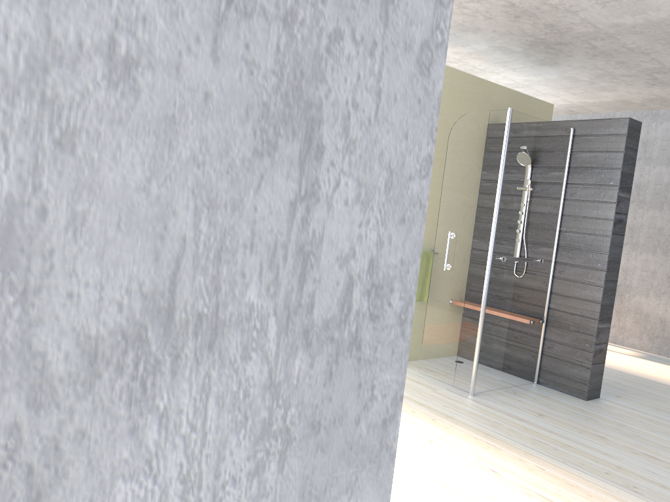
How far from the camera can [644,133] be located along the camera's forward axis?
675 centimetres

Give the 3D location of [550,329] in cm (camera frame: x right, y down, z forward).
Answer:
(174, 63, 467)

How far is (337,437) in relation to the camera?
0.27 m

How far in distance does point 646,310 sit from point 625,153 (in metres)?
3.09

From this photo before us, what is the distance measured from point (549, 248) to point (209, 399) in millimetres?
4693

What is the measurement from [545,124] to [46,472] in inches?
180

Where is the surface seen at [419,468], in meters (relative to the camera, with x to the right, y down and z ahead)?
(0.43, 1.09, 2.91)

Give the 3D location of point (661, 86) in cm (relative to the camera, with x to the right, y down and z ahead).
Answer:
(317, -160, 564)

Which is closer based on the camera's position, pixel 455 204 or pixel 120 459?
pixel 120 459

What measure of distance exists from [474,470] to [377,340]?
2.97 meters

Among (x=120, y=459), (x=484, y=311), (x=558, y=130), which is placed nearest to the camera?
(x=120, y=459)

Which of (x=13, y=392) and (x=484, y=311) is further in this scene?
(x=484, y=311)

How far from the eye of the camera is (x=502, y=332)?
434 cm

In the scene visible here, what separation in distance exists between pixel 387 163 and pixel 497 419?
382 cm

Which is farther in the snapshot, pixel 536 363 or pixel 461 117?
pixel 536 363

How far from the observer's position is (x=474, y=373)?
4.20 meters

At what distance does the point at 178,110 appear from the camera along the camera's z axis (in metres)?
0.20

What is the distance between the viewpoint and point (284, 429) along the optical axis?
9.9 inches

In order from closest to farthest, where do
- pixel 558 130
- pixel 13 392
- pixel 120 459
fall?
pixel 13 392 < pixel 120 459 < pixel 558 130

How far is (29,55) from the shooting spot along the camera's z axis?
0.17m

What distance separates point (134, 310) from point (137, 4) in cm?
10

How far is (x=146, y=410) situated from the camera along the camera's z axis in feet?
0.70

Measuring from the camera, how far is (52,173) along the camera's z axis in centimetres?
18
